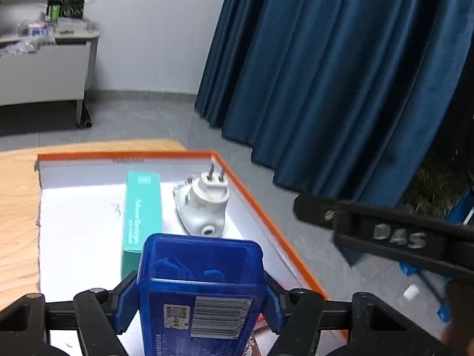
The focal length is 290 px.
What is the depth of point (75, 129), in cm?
120.5
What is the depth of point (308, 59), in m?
0.994
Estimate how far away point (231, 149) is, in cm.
140.2
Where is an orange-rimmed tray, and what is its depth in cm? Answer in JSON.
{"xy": [84, 223], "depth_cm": 28.3}
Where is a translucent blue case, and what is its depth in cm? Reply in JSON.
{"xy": [201, 287], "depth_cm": 11.7}
